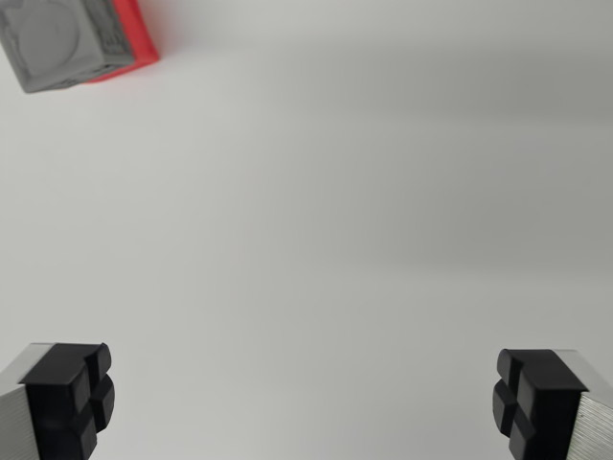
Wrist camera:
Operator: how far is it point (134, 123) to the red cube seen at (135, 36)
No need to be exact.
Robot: 7 cm
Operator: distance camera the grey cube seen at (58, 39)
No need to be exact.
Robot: 28 cm
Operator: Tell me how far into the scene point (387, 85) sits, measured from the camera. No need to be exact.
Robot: 39 cm
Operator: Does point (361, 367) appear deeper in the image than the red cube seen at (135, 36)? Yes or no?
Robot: Yes
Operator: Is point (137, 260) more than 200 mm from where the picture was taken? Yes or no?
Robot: Yes
